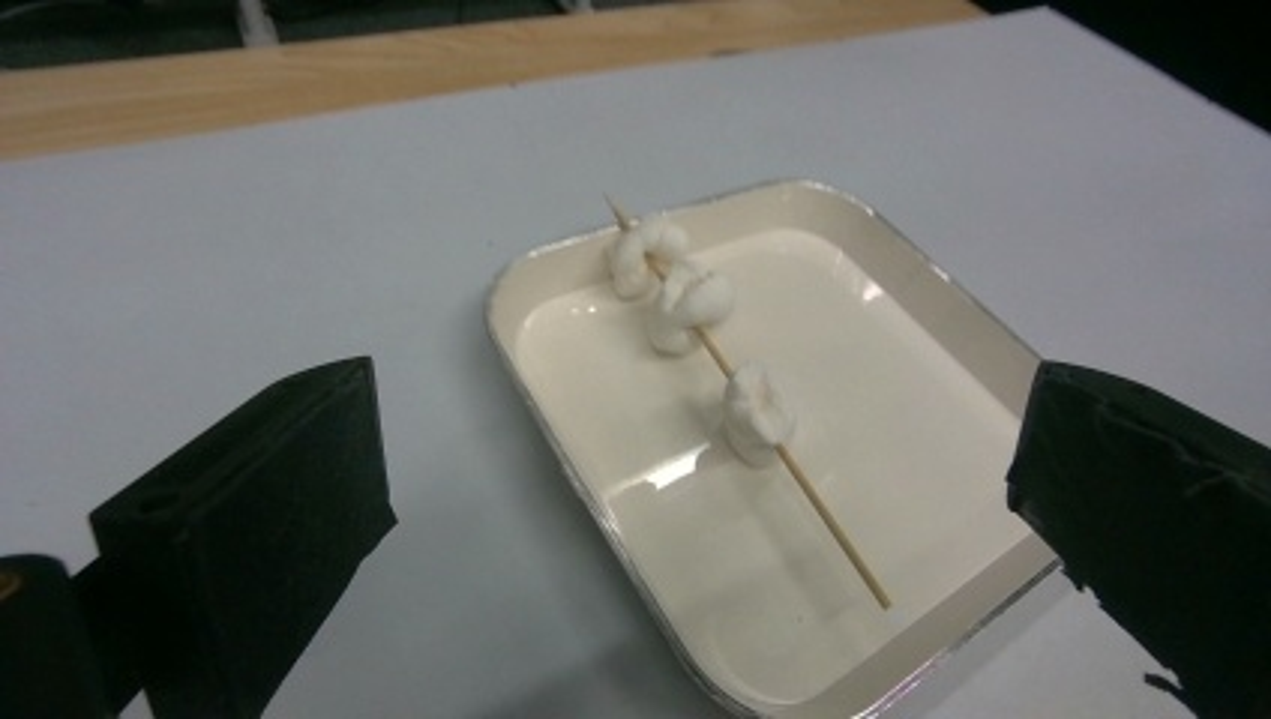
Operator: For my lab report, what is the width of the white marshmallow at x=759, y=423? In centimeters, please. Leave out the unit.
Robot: 1.7
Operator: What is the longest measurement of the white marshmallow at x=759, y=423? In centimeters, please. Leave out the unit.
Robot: 2.5
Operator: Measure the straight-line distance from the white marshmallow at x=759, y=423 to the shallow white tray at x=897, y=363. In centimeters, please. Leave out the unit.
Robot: 7.1
